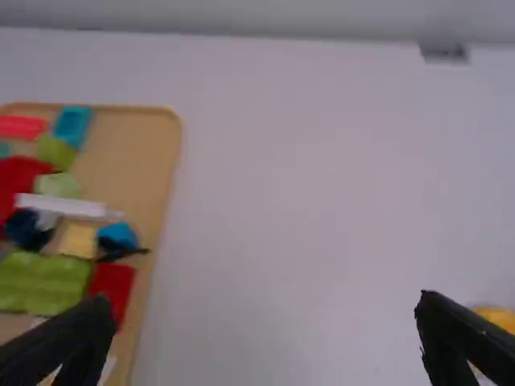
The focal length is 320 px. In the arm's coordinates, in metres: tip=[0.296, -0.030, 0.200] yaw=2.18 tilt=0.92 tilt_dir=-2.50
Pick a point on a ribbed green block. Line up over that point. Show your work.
Ribbed green block: at (44, 282)
Where the gripper would land: (274, 339)
Offset right in the image ≈ -0.229 m
Offset up in the image ≈ 0.051 m
Image right, in the arm's axes = (cos(yaw), sin(yaw)) = (cos(2.18), sin(2.18)) = (-0.572, 0.820)
Image up, in the arm's axes = (-sin(yaw), cos(yaw)) = (-0.820, -0.572)
Move = offset right * image right + offset up * image up = -0.229 * (-0.572, 0.820) + 0.051 * (-0.820, -0.572) = (0.089, -0.217) m
Goal = tip + move = (0.296, -0.030) + (0.089, -0.217) = (0.385, -0.247) m
Length of the move = sqrt(0.089^2 + (-0.217)^2) = 0.235 m
Already lined up (within 0.02 m)? 0.235 >= 0.02, so no
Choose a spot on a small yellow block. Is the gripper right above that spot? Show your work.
Small yellow block: at (79, 240)
Where the gripper would land: (274, 339)
Offset right in the image ≈ -0.206 m
Offset up in the image ≈ 0.096 m
Image right, in the arm's axes = (cos(yaw), sin(yaw)) = (cos(2.18), sin(2.18)) = (-0.572, 0.820)
Image up, in the arm's axes = (-sin(yaw), cos(yaw)) = (-0.820, -0.572)
Move = offset right * image right + offset up * image up = -0.206 * (-0.572, 0.820) + 0.096 * (-0.820, -0.572) = (0.039, -0.224) m
Goal = tip + move = (0.296, -0.030) + (0.039, -0.224) = (0.335, -0.254) m
Length of the move = sqrt(0.039^2 + (-0.224)^2) = 0.227 m
Lined up (within 0.02 m)? 0.227 >= 0.02, so no
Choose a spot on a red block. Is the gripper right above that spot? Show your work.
Red block: at (111, 289)
Where the gripper would land: (274, 339)
Offset right in the image ≈ -0.160 m
Offset up in the image ≈ 0.045 m
Image right, in the arm's axes = (cos(yaw), sin(yaw)) = (cos(2.18), sin(2.18)) = (-0.572, 0.820)
Image up, in the arm's axes = (-sin(yaw), cos(yaw)) = (-0.820, -0.572)
Move = offset right * image right + offset up * image up = -0.160 * (-0.572, 0.820) + 0.045 * (-0.820, -0.572) = (0.055, -0.157) m
Goal = tip + move = (0.296, -0.030) + (0.055, -0.157) = (0.351, -0.187) m
Length of the move = sqrt(0.055^2 + (-0.157)^2) = 0.166 m
Lined up (within 0.02 m)? 0.166 >= 0.02, so no
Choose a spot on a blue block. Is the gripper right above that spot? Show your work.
Blue block: at (72, 124)
Where the gripper would land: (274, 339)
Offset right in the image ≈ -0.250 m
Offset up in the image ≈ 0.246 m
Image right, in the arm's axes = (cos(yaw), sin(yaw)) = (cos(2.18), sin(2.18)) = (-0.572, 0.820)
Image up, in the arm's axes = (-sin(yaw), cos(yaw)) = (-0.820, -0.572)
Move = offset right * image right + offset up * image up = -0.250 * (-0.572, 0.820) + 0.246 * (-0.820, -0.572) = (-0.059, -0.346) m
Goal = tip + move = (0.296, -0.030) + (-0.059, -0.346) = (0.237, -0.376) m
Length of the move = sqrt((-0.059)^2 + (-0.346)^2) = 0.351 m
Lined up (within 0.02 m)? 0.351 >= 0.02, so no
